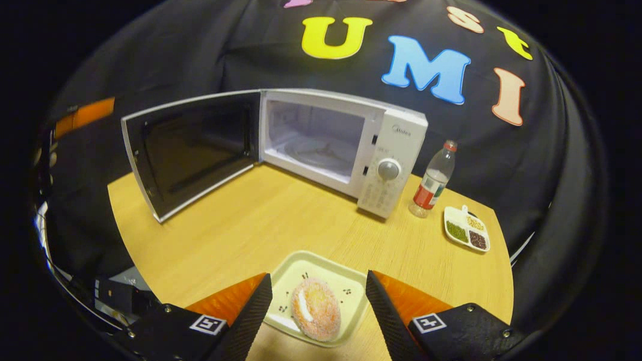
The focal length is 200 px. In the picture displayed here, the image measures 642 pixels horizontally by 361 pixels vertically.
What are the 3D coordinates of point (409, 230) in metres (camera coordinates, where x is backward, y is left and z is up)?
(-0.394, -0.202, -0.126)

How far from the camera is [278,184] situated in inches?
19.15

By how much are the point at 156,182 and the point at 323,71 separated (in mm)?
780

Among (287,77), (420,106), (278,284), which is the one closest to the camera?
(278,284)

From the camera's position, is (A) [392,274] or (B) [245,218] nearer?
(A) [392,274]

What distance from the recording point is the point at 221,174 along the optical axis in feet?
1.389

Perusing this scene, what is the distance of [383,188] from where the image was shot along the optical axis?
36.6 centimetres

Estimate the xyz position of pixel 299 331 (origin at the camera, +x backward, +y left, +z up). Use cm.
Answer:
(-17.9, 2.7, -22.2)

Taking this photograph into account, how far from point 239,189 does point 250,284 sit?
36.9 cm

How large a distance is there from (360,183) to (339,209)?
0.082 meters

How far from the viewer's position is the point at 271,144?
51.5cm

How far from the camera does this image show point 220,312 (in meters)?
0.071

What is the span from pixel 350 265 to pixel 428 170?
0.300 m

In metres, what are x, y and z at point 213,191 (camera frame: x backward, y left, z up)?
(-0.426, 0.266, -0.025)

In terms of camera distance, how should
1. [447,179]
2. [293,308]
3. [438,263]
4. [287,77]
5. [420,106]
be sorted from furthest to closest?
[287,77] > [420,106] > [447,179] > [438,263] > [293,308]

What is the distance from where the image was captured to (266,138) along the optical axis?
0.489 m

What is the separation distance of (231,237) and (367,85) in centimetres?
76.1

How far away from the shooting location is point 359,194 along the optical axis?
430 millimetres

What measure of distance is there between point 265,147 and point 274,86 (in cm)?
53.2

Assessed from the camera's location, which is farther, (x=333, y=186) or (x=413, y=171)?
(x=413, y=171)

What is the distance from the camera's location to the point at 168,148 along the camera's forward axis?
267mm

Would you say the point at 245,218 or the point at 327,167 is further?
the point at 327,167

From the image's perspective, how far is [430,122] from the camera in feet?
2.094
